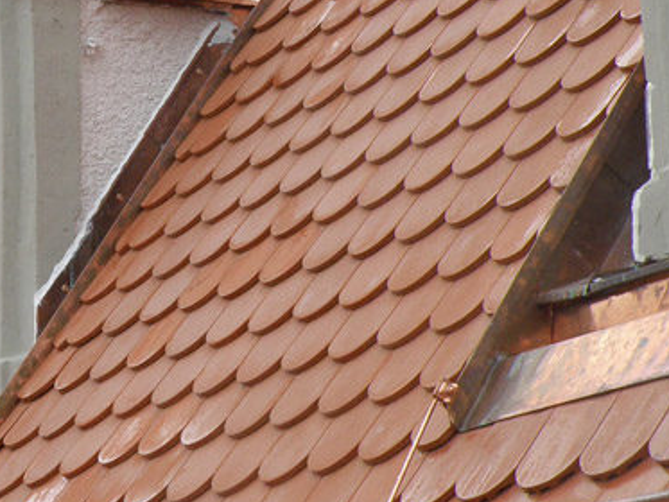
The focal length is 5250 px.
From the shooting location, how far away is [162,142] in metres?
13.3

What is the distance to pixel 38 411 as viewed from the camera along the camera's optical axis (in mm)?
12412

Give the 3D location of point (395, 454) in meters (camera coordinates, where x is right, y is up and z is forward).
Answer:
(0.11, -0.37, 9.55)

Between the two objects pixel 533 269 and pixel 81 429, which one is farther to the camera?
pixel 81 429

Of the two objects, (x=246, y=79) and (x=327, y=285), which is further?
(x=246, y=79)

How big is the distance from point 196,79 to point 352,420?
362 cm

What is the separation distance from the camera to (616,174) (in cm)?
973

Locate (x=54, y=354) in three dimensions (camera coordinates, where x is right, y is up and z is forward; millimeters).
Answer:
(-676, -249, 12691)

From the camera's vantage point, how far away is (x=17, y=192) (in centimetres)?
1313

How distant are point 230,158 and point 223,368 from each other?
1398 mm

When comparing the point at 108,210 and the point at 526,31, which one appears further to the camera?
the point at 108,210

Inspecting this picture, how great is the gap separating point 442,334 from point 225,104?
10.8 feet

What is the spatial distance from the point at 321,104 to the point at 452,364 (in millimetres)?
2421

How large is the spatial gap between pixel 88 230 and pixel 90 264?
0.34ft

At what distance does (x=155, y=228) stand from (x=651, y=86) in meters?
3.65

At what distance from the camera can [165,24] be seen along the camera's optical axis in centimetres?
1351

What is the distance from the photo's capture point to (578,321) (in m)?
9.30

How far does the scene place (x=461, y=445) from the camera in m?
9.28

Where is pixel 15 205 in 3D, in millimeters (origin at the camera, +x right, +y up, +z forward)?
(-799, 114, 13140)

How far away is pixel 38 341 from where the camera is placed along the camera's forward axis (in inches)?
502

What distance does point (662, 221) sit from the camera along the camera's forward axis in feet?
29.5
